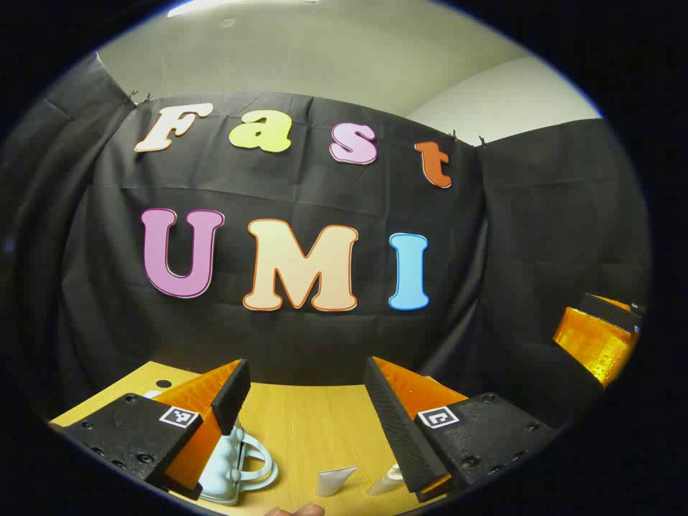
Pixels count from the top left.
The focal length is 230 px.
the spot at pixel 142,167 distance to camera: 0.501 meters
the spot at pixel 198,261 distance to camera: 0.542 meters
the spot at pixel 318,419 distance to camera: 0.446 meters
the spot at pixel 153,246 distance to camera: 0.505 meters
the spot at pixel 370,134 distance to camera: 0.782 meters
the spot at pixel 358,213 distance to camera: 0.720 meters
